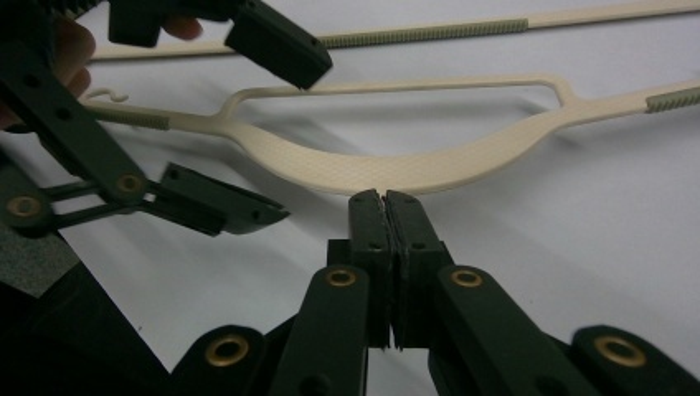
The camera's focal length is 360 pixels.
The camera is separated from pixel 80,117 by 10 cm.
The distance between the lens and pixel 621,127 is 16 cm.
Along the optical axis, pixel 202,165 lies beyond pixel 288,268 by 3 cm.
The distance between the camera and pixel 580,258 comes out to 13 cm.
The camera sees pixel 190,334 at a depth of 14 cm.
